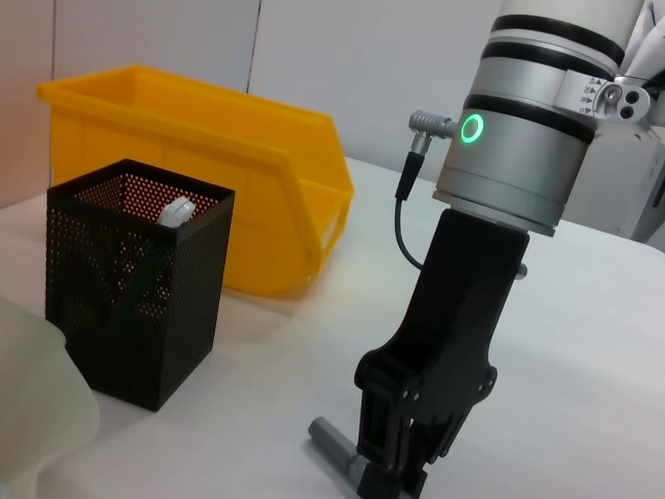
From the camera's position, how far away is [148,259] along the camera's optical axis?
31.1 cm

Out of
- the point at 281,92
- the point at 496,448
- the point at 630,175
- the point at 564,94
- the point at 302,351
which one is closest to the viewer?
the point at 564,94

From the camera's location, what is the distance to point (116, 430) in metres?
0.33

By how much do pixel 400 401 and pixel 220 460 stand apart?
11.8cm

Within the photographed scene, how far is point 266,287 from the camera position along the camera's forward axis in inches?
18.59

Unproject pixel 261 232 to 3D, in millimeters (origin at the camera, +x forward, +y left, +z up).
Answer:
(451, 46, 14)

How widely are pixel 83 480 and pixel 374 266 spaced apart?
0.33 m

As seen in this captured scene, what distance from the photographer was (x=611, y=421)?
0.43m

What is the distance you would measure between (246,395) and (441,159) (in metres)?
0.59

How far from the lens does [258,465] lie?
1.072 ft

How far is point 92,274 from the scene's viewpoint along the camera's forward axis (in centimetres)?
32.4

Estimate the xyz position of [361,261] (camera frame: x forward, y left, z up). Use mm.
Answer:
(578, -32, -8)

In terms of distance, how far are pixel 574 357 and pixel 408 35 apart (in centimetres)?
50.4

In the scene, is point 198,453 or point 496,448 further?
point 496,448

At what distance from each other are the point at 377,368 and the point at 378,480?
68 millimetres

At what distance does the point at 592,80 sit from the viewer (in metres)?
0.24

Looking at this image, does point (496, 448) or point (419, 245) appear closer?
point (496, 448)

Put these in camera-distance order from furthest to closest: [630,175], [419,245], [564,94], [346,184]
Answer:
[630,175] > [419,245] > [346,184] > [564,94]

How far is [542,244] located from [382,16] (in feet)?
1.20

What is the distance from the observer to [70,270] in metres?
0.33

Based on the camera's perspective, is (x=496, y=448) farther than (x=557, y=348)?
No

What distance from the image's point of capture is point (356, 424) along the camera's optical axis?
372mm

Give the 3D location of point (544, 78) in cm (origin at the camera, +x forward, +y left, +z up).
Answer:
(24.3, -8.3, 6.6)
